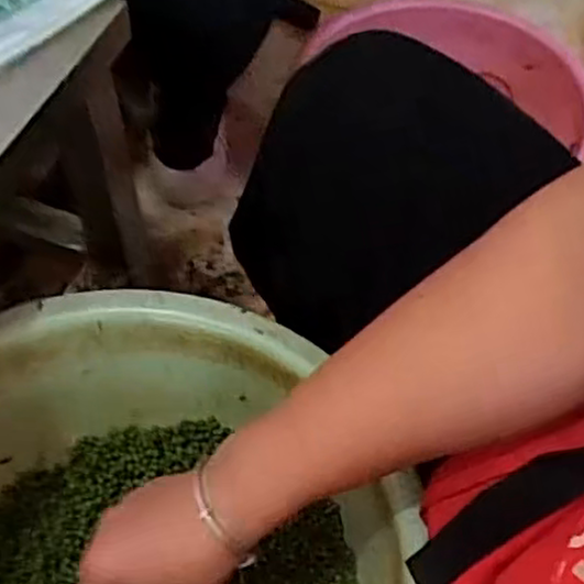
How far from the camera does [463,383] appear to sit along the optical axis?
359 millimetres

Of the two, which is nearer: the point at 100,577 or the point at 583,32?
the point at 100,577

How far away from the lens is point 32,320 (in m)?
0.56

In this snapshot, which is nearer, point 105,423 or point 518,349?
point 518,349

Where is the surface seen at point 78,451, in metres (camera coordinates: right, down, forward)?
(-0.165, 0.124, 0.628)

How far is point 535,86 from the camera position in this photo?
1.08 meters

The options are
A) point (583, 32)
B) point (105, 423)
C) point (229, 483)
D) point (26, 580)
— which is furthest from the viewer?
point (583, 32)

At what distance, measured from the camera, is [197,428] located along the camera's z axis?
0.62 metres

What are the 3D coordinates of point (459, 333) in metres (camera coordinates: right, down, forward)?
(0.072, 0.018, 0.351)

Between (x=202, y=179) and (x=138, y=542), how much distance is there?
702 mm

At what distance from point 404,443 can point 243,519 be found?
0.09 m

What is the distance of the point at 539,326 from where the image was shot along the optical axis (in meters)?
0.34

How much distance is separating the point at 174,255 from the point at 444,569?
26.68 inches

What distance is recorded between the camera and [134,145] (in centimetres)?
112.8

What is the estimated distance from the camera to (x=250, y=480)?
0.40m

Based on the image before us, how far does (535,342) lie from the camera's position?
0.35 m

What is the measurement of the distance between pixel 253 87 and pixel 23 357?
0.76 m

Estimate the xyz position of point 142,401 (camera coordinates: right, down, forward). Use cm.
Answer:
(-11.4, 8.5, 62.5)

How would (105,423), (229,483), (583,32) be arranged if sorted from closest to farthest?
(229,483) < (105,423) < (583,32)

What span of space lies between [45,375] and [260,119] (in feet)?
2.55

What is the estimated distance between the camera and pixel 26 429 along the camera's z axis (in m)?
0.60

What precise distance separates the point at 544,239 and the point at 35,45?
0.36 m

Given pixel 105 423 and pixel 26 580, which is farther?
pixel 105 423
